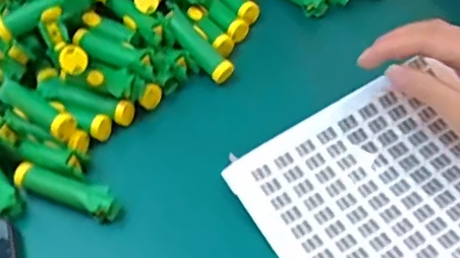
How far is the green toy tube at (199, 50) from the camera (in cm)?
47.9
